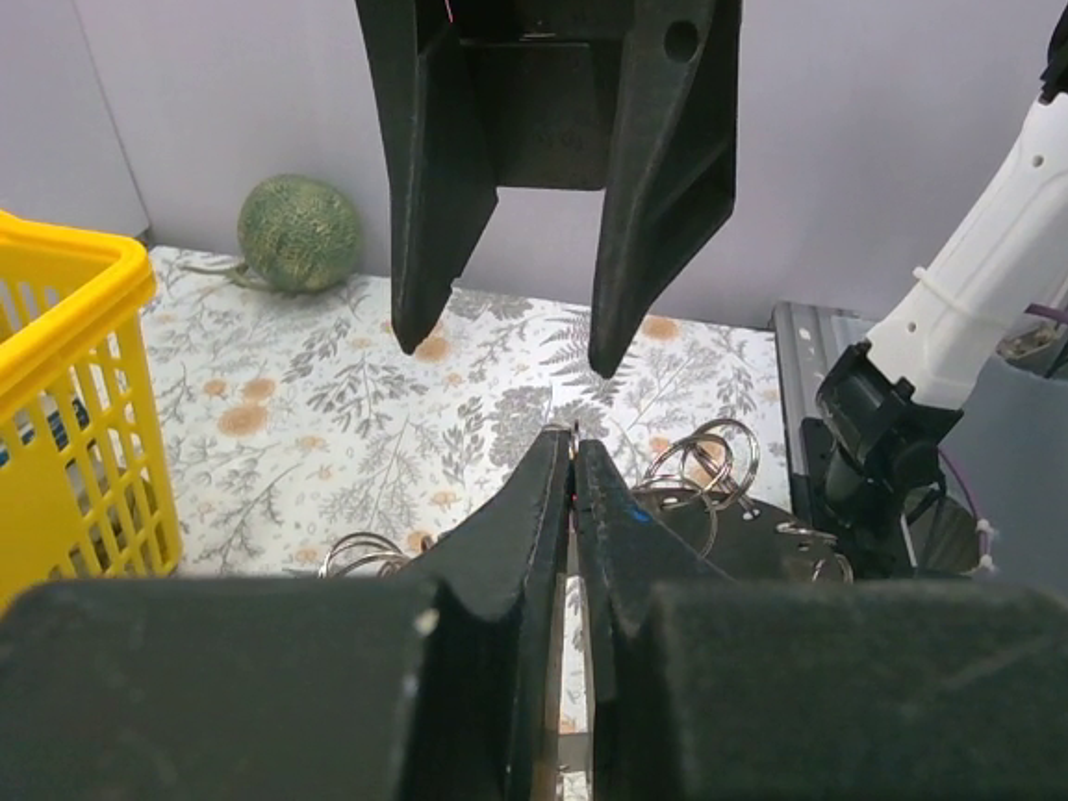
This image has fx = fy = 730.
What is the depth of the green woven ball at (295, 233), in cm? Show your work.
Real size ~ 11.8 cm
Edge pixels: (238, 233), (362, 233)
Size in the image = 362 - 238 = 124 px
Depth = focal length * real size / size in the image = 730 * 11.8 / 124 = 69.5 cm
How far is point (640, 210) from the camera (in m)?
0.174
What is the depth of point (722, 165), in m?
0.211
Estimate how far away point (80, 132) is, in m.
0.745
